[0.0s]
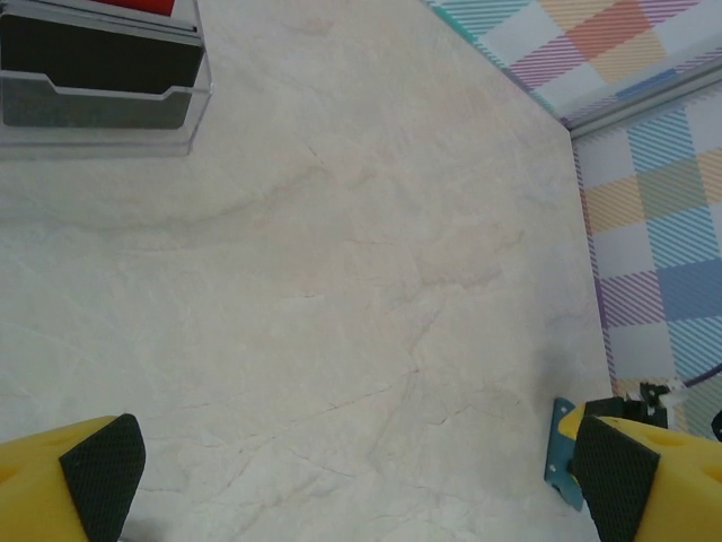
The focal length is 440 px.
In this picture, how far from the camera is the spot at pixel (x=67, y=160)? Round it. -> Approximately 23 cm.
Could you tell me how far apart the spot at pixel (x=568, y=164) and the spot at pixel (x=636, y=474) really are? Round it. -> It comes to 80 cm.
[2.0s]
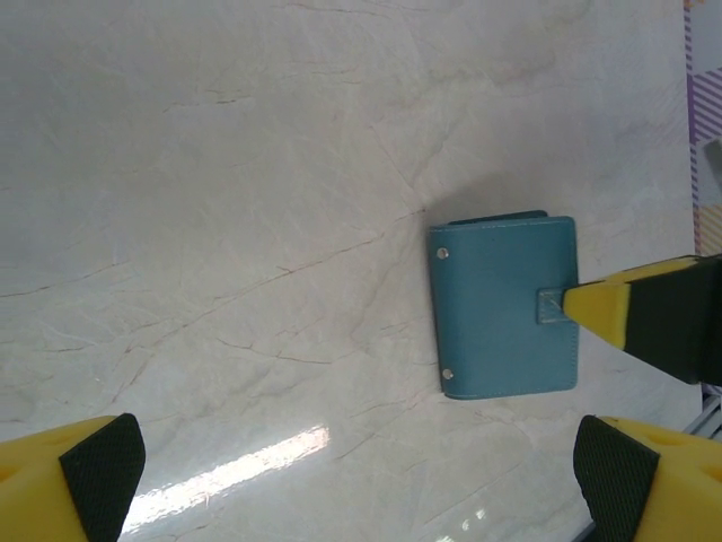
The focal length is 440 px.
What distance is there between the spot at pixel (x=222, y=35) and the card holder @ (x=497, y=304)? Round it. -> Best guess: 20 cm.
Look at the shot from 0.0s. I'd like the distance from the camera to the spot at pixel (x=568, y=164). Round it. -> Depth: 77 cm.
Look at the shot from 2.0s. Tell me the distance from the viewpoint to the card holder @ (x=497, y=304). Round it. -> Maybe 26 cm.
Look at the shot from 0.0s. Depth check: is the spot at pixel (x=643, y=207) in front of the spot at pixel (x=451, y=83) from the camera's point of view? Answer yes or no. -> no
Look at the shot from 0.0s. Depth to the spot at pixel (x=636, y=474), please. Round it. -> Roughly 7 cm from the viewpoint.
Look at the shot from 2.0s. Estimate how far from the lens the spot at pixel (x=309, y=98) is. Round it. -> Maybe 22 cm.
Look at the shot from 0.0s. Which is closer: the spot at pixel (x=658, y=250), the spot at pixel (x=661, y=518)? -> the spot at pixel (x=661, y=518)
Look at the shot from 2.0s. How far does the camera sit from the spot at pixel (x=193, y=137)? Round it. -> Somewhere near 18 cm.
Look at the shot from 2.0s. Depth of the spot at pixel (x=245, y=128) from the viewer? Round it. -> Roughly 20 cm from the viewpoint.
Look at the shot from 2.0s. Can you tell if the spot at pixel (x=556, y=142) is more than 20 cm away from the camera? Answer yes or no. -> yes
